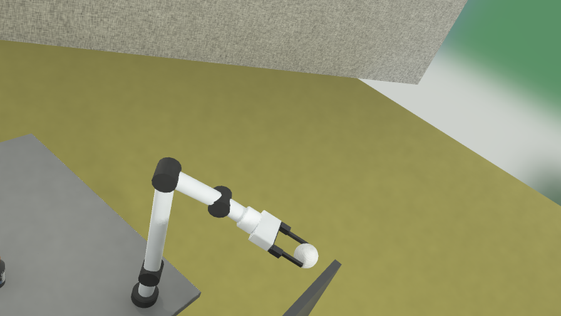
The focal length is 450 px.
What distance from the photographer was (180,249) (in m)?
2.420

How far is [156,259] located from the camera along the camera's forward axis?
1.218 meters

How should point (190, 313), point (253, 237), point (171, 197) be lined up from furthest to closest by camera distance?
point (190, 313) → point (253, 237) → point (171, 197)

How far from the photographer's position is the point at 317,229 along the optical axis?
114.86 inches

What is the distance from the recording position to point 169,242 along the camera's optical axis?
2.428 metres

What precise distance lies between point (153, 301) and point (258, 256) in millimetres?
1278

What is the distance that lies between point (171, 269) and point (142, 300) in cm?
17.1

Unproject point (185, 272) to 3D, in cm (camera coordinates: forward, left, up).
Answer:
(231.7, 48.9, -58.6)

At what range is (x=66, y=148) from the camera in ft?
8.884

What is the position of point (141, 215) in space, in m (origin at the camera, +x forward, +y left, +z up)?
(2.506, 0.772, -0.321)

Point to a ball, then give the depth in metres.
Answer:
(306, 255), 1.200 metres

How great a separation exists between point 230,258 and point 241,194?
21.08 inches

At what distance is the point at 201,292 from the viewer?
2.259m

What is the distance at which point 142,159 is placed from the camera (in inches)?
112.73

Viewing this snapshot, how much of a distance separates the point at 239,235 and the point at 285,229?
1446 mm

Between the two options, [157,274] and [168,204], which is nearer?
[168,204]

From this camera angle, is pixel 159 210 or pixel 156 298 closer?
pixel 159 210

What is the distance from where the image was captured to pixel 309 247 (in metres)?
1.213
